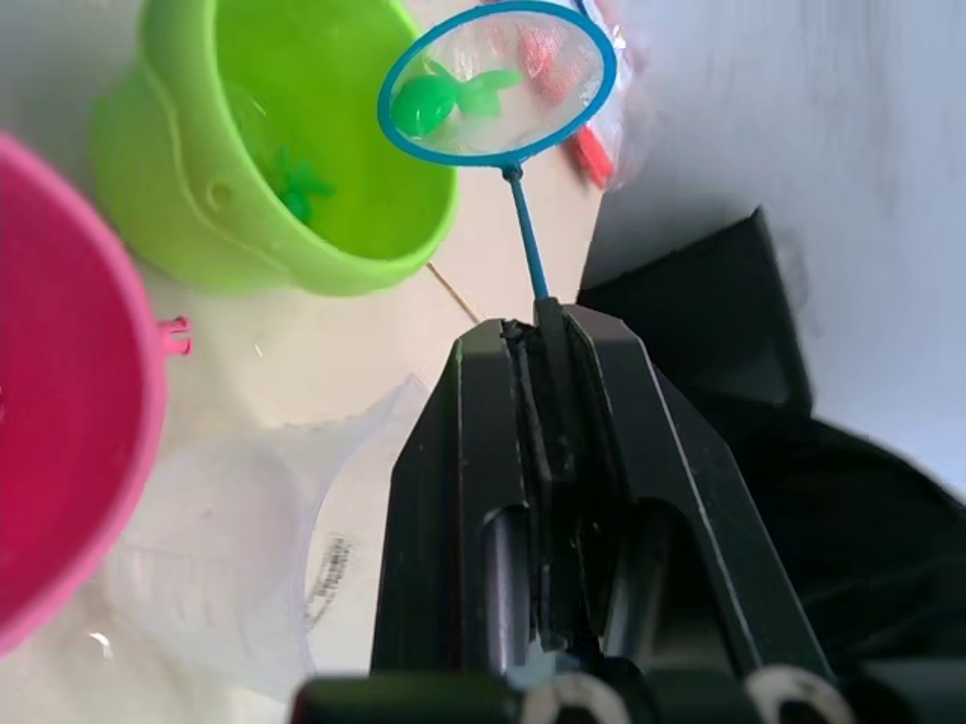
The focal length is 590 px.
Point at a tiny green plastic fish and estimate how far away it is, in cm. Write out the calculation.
Pixel: (427, 98)
Edges: (392, 108), (520, 74)
Size in the image = sqrt((520 - 392)^2 + (108 - 74)^2) = 132 px
True size: about 4.2 cm
Depth = focal length * true size / size in the image = 590 * 4.2 / 132 = 18.8 cm
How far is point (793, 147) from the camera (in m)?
0.823
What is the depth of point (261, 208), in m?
0.161
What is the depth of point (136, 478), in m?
0.135
